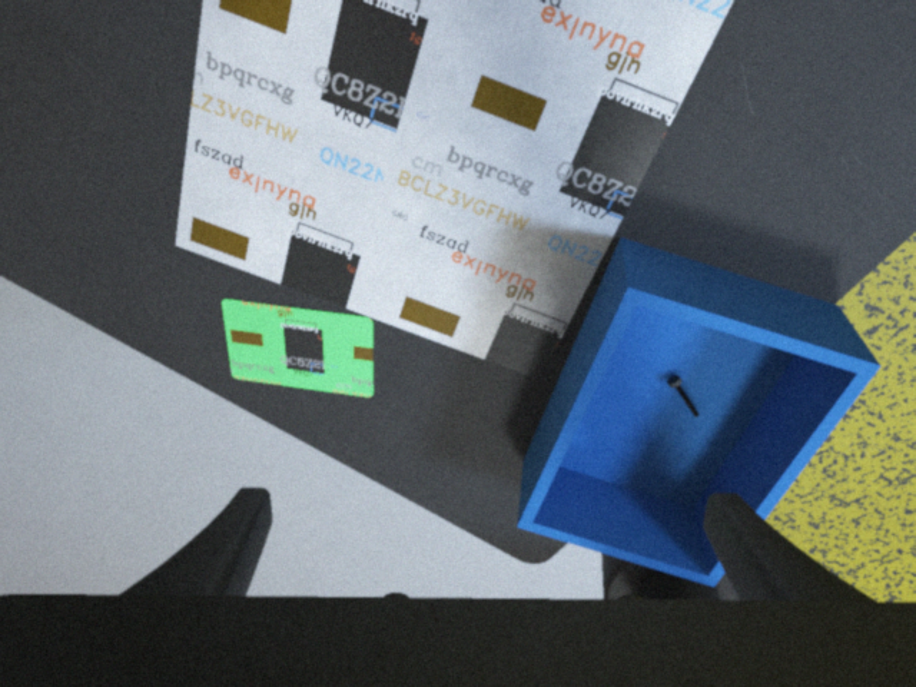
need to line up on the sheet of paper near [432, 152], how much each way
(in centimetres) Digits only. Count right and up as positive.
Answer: (-1.8, +5.3)
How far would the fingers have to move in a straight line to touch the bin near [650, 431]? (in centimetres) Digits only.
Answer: 24.4
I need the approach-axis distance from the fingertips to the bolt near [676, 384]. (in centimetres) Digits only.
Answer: 18.6
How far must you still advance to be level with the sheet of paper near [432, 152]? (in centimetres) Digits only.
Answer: 19.8
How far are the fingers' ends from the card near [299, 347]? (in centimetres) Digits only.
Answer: 25.2
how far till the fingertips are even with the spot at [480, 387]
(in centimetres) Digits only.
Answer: 21.4
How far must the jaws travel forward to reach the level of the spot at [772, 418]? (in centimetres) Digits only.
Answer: 17.2
